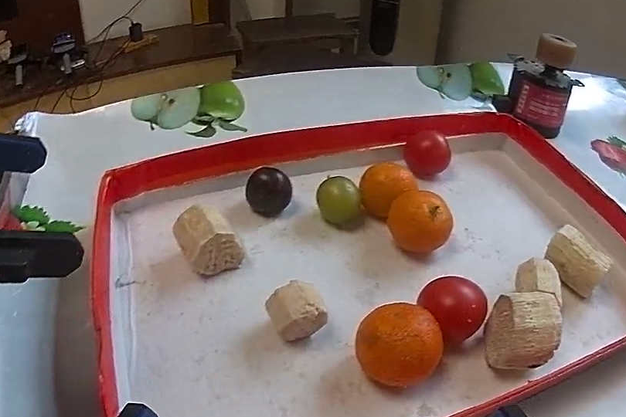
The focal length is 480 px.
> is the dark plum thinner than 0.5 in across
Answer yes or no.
No
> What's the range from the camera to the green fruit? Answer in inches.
Roughly 10.5 in
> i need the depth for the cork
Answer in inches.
Roughly 13.0 in
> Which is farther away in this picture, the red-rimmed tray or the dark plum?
The dark plum
